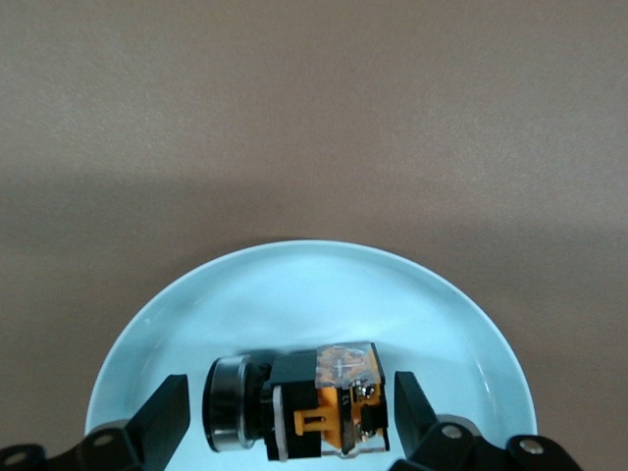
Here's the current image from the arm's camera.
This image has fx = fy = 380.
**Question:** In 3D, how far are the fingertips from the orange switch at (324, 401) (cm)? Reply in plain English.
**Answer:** The gap from the gripper tips to the orange switch at (324, 401) is around 3.5 cm.

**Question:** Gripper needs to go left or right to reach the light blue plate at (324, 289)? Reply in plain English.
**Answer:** In the photo, the light blue plate at (324, 289) is found to the right of the gripper.

